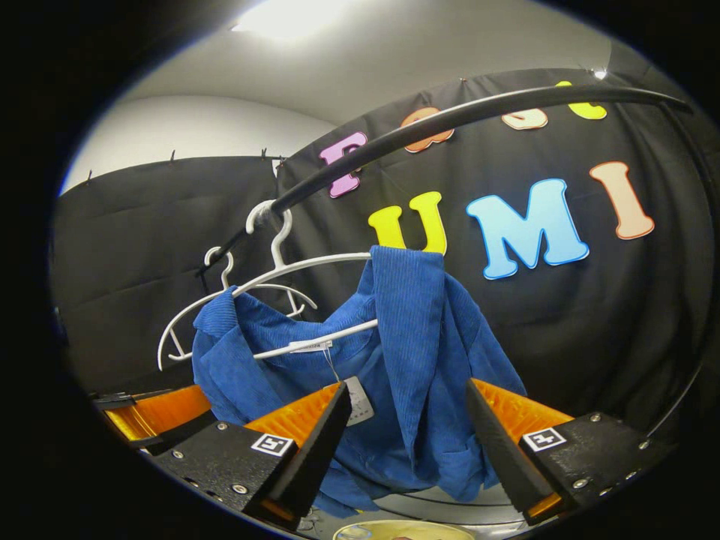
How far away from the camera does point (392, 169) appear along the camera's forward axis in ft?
2.931

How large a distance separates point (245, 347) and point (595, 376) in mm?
1008

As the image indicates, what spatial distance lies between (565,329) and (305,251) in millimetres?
1166

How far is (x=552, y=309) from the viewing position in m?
0.554

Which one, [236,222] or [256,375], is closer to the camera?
[256,375]

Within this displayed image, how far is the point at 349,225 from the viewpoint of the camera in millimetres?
1030

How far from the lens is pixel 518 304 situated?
623 mm

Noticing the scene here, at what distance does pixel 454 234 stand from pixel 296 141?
2.200 meters

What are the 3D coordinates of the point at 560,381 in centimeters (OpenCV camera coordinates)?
(66.3, 44.3, 52.1)

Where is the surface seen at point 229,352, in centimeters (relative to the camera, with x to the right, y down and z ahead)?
(-15.8, 10.4, 23.6)

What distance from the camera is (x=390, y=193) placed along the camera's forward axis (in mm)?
905

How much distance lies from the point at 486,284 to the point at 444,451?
60.4cm

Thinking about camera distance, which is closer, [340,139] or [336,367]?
[336,367]

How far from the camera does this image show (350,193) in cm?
102.7

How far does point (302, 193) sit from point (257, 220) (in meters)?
0.079

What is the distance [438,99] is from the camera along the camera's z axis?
0.728 meters

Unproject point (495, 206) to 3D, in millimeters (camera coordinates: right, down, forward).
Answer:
(424, -238, 658)

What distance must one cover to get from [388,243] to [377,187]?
27.3 cm

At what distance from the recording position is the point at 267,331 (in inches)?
10.99

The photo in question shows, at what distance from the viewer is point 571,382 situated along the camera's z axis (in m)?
0.499

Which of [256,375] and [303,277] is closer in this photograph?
[256,375]

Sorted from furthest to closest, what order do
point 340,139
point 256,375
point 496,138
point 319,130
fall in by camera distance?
point 319,130 → point 340,139 → point 496,138 → point 256,375

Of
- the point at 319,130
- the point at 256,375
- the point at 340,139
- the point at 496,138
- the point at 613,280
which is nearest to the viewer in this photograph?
the point at 256,375
